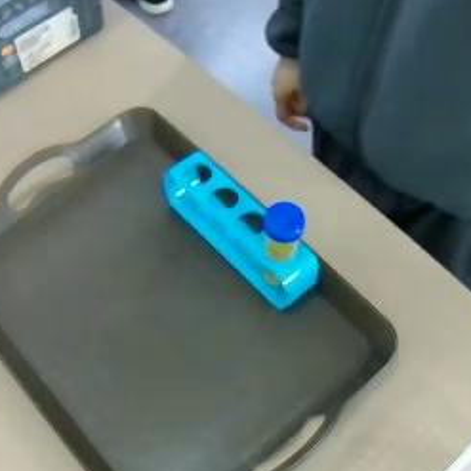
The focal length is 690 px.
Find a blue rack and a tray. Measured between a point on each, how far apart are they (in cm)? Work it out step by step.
Blue rack: pixel (225, 214), depth ~ 62.5 cm
Tray: pixel (187, 389), depth ~ 61.4 cm
Difference across the image ~ 16.2 cm
Depth difference = 62.5 - 61.4 = 1.1 cm
Straight-line distance = sqrt(difference across the image**2 + depth difference**2) = sqrt(16.2**2 + 1.1**2) = 16.2 cm
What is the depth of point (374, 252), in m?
0.67
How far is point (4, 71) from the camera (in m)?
0.77
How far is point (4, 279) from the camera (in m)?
0.68
